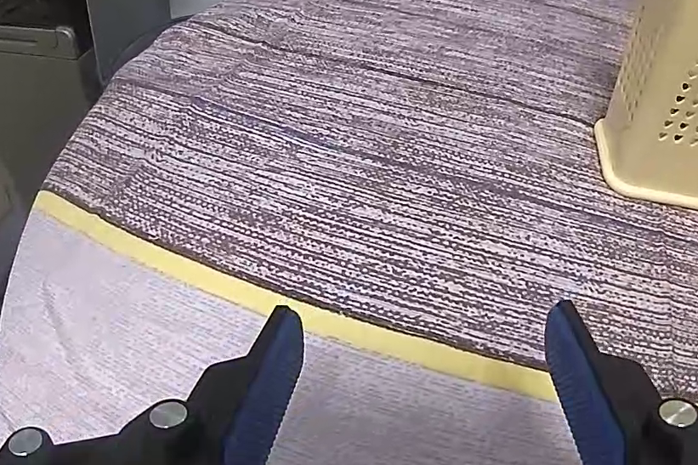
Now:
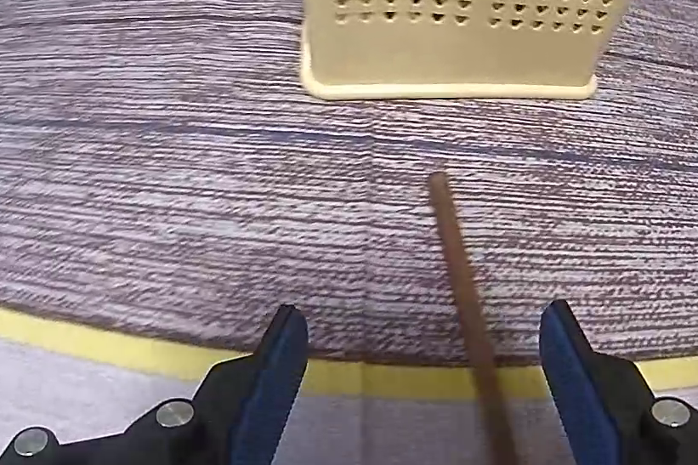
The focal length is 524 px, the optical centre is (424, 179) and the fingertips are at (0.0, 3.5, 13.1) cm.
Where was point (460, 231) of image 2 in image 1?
out of view
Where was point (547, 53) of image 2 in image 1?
out of view
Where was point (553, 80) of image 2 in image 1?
out of view
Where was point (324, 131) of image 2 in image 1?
[628, 221]
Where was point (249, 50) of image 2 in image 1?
[554, 140]
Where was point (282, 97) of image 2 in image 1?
[591, 186]
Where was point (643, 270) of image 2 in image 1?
out of view
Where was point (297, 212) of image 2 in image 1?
[619, 281]
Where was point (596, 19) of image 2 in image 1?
out of view
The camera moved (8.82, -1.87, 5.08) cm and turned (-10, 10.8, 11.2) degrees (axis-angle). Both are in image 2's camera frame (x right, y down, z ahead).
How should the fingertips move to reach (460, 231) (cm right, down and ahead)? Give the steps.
Match in image 1: out of view, so can't triangulate
Depth ≈ 17.3 cm
Right of the camera = (x - centre x) × depth / focal length = (460 - 424) × 17.3 / 524 = 1.2 cm
Down from the camera = (y - centre y) × depth / focal length = (231 - 179) × 17.3 / 524 = 1.7 cm
From the fingertips = (right, down, depth) - fingertips = (1.2, 1.7, 17.3) - (0.0, 3.5, 13.1) = (1.2, -1.8, 4.2) cm
Between the fingers? no
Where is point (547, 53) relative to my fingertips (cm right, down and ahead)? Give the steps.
Match in image 1: out of view, so can't triangulate
Depth ≈ 21.0 cm
Right of the camera ≈ 5.1 cm
Down from the camera ≈ -5.2 cm
From the fingertips = (right, down, depth) - fingertips = (5.1, -5.2, 21.0) - (0.0, 3.5, 13.1) = (5.1, -8.7, 7.9) cm
Between the fingers? no
